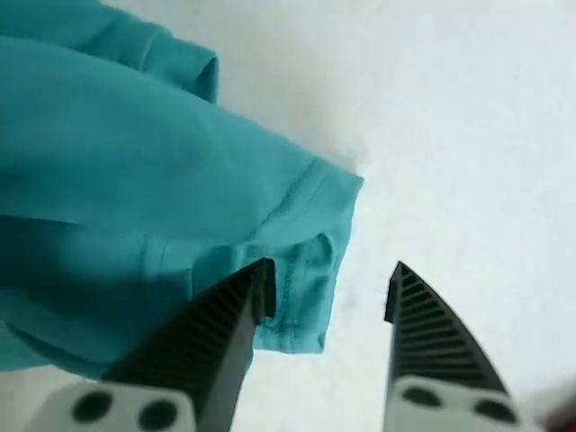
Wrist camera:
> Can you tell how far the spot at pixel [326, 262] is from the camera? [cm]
around 15.6 centimeters
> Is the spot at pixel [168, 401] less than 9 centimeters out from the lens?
yes
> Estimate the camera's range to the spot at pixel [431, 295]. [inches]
around 4.4 inches
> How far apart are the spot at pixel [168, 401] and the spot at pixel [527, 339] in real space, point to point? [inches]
around 6.8 inches
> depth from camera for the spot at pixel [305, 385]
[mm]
around 191 millimeters
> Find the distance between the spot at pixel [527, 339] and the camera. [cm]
around 18.6 centimeters
